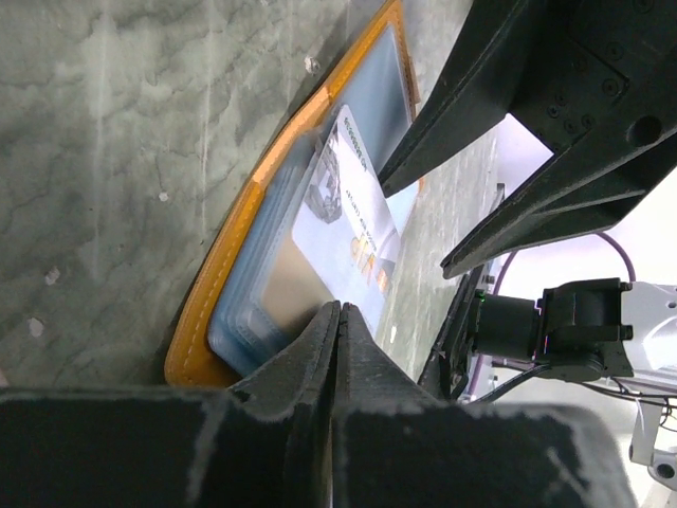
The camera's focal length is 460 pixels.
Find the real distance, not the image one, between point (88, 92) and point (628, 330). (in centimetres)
40.7 centimetres
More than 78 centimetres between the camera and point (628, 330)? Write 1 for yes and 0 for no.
0
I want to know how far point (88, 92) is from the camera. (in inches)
3.3 inches
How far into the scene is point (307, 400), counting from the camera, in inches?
2.9 inches
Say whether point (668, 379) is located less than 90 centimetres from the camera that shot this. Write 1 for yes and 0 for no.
1
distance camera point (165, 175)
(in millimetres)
103 millimetres
